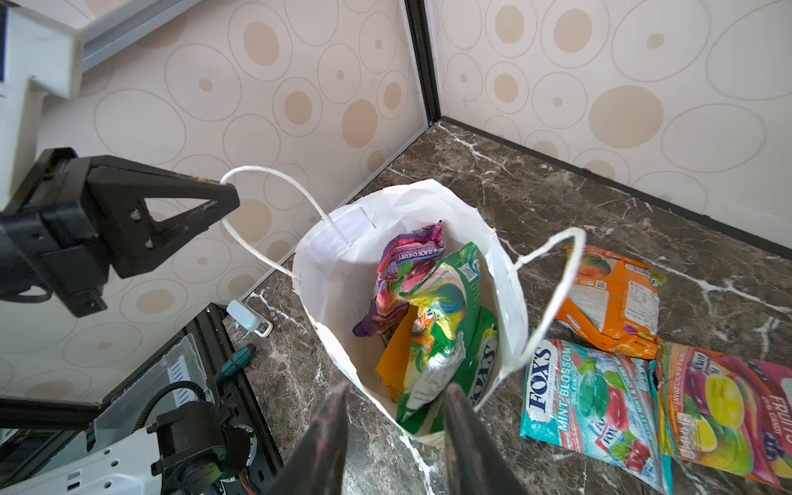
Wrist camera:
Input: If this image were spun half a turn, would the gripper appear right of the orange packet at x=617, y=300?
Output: yes
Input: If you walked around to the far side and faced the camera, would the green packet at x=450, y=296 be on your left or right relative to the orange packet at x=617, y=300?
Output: right
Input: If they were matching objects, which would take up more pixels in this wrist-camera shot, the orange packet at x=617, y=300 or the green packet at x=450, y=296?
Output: the green packet
